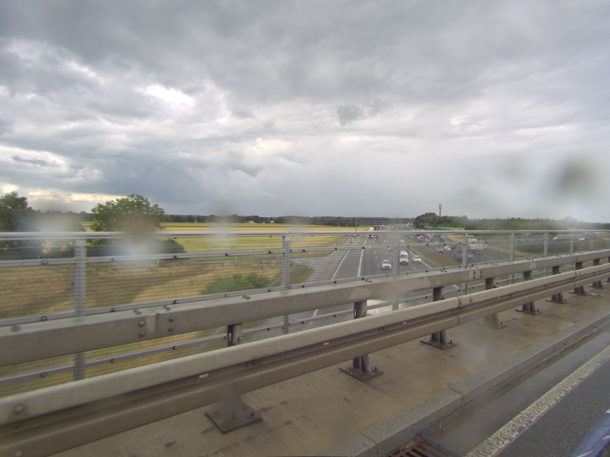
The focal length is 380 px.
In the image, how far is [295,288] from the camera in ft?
161

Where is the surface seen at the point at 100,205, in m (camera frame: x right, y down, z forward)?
(-42.35, -4.53, 79.53)

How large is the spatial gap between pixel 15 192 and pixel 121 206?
19144 mm

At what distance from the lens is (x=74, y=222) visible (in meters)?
78.6

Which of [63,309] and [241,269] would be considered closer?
[63,309]

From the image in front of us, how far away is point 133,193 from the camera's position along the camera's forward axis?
79.5m

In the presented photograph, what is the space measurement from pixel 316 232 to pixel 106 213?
270ft

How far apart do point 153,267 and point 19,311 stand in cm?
2745

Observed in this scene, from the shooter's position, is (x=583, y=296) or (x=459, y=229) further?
(x=583, y=296)

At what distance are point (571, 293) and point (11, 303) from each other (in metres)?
52.6

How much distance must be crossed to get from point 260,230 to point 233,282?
40.4m

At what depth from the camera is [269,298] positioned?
4093cm

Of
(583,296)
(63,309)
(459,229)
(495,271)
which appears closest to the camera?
(495,271)

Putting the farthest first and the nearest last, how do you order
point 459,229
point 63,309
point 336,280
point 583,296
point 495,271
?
point 336,280
point 63,309
point 583,296
point 459,229
point 495,271

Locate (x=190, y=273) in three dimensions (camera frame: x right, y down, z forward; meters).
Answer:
(-19.94, 7.55, 66.52)

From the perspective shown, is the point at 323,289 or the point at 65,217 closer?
the point at 323,289

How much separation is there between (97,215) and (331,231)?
85.8 m

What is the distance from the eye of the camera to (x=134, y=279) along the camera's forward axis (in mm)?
59047

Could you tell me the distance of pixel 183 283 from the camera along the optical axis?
55663 millimetres

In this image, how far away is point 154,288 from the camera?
50.7 metres

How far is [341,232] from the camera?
4.69 m

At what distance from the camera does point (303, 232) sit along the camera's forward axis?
4.37 metres

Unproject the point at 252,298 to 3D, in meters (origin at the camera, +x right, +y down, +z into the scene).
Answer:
(-5.93, 7.67, 43.06)
